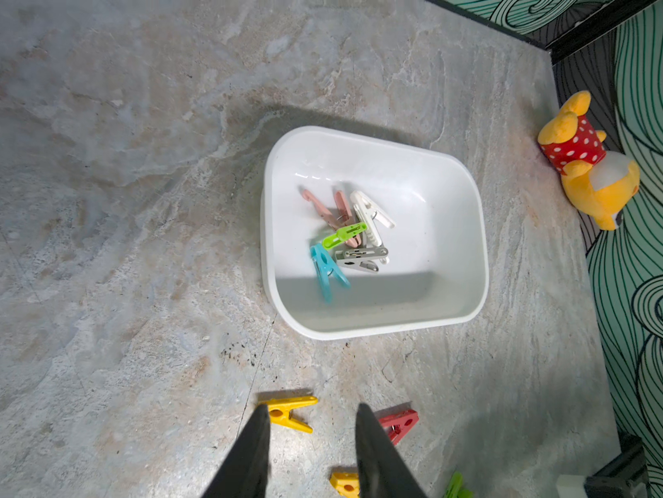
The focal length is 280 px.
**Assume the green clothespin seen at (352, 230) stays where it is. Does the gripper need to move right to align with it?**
yes

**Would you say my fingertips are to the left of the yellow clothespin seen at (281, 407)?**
no

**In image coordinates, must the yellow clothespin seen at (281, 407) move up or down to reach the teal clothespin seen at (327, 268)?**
up

